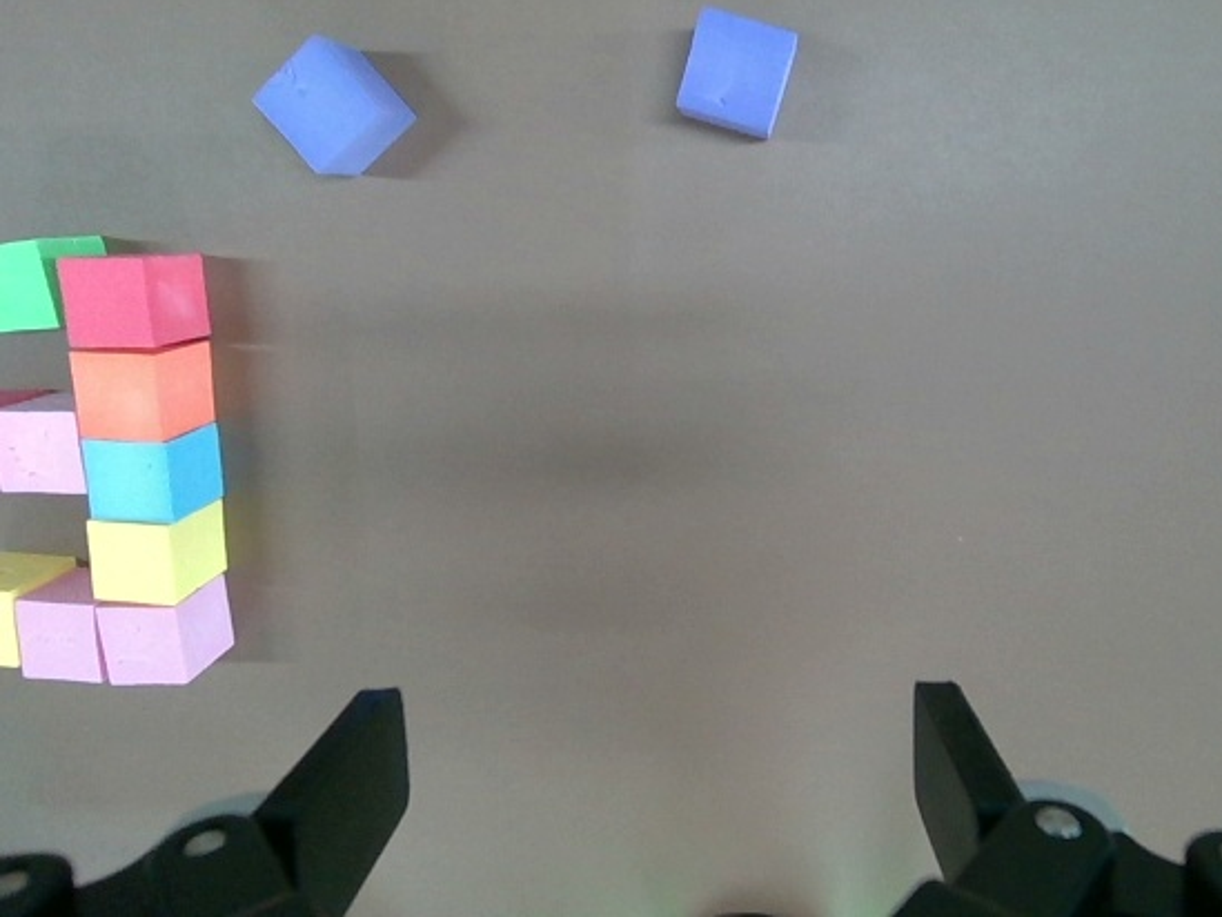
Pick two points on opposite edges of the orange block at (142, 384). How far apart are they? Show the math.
Actual span ≈ 6.0 cm
Opposite edges: (140, 353), (148, 439)
Apparent span = √((148 − 140)² + (439 − 353)²) = 86 px
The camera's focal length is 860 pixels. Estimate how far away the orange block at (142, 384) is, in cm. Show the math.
Depth = focal length × actual span / apparent span = 860 × 6.0 / 86 = 60.0 cm
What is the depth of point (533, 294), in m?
0.61
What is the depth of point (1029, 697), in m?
0.65
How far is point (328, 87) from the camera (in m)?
0.53
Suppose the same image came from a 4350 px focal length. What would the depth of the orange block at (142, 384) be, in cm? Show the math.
Depth = focal length × actual span / apparent span = 4350 × 6.0 / 86 = 303.5 cm
